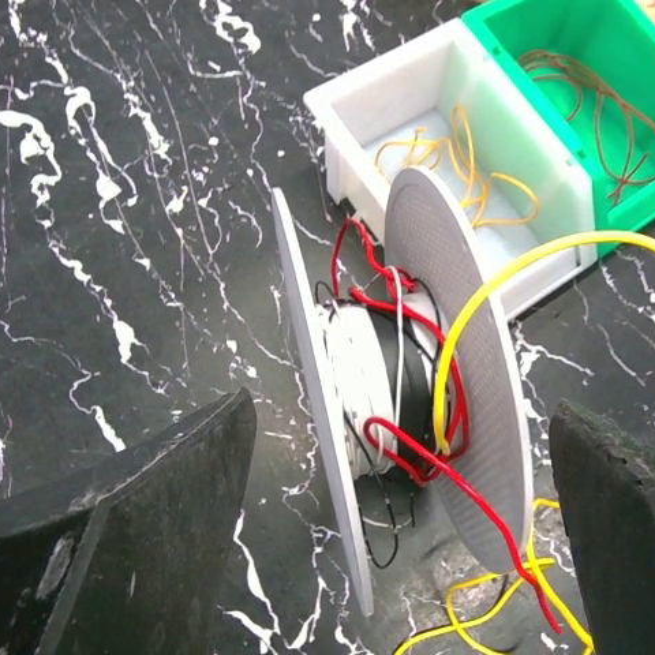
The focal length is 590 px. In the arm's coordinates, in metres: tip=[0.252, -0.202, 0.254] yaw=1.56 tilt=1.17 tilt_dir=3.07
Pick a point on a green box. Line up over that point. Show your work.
Green box: pixel (599, 30)
Spot straight below the gripper: (366, 444)
Error right in the picture ~ 0.173 m
Error up in the picture ~ 0.313 m
Picture right, in the arm's axes = (cos(yaw), sin(yaw)) = (cos(1.56), sin(1.56)) = (0.011, 1.000)
Picture up, in the arm's axes = (-sin(yaw), cos(yaw)) = (-1.000, 0.011)
Move = error right * picture right + error up * picture up = 0.173 * (0.011, 1.000) + 0.313 * (-1.000, 0.011) = (-0.311, 0.176) m
Target = tip + move = (0.252, -0.202) + (-0.311, 0.176) = (-0.059, -0.026) m
Distance to move = sqrt((-0.311)**2 + 0.176**2) = 0.357 m
Lined up before the move (within 0.02 m)? 0.357 >= 0.02, so no
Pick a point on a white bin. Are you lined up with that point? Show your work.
White bin: pixel (399, 94)
Spot straight below the gripper: (366, 444)
Error right in the picture ~ 0.023 m
Error up in the picture ~ 0.243 m
Picture right, in the arm's axes = (cos(yaw), sin(yaw)) = (cos(1.56), sin(1.56)) = (0.011, 1.000)
Picture up, in the arm's axes = (-sin(yaw), cos(yaw)) = (-1.000, 0.011)
Move = error right * picture right + error up * picture up = 0.023 * (0.011, 1.000) + 0.243 * (-1.000, 0.011) = (-0.243, 0.026) m
Target = tip + move = (0.252, -0.202) + (-0.243, 0.026) = (0.009, -0.176) m
Distance to move = sqrt((-0.243)**2 + 0.026**2) = 0.244 m
Lined up (within 0.02 m)? 0.244 >= 0.02, so no
